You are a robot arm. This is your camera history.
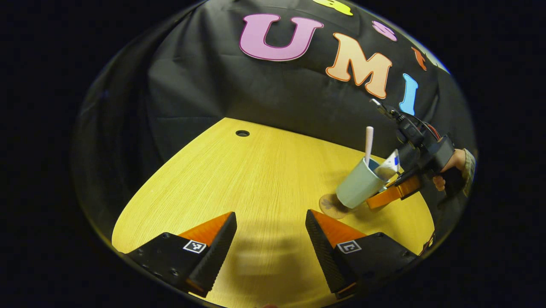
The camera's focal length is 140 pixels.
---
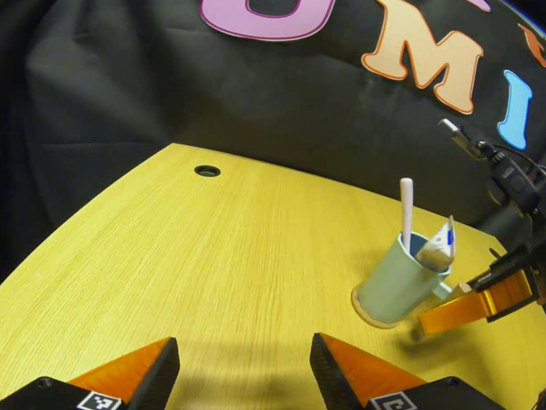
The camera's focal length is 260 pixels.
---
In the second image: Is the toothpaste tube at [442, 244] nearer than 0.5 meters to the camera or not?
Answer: yes
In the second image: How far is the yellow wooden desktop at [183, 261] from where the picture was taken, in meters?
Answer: 0.300 meters
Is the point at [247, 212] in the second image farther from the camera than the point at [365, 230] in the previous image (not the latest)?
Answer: yes
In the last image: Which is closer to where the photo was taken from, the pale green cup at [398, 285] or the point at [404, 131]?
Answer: the pale green cup at [398, 285]
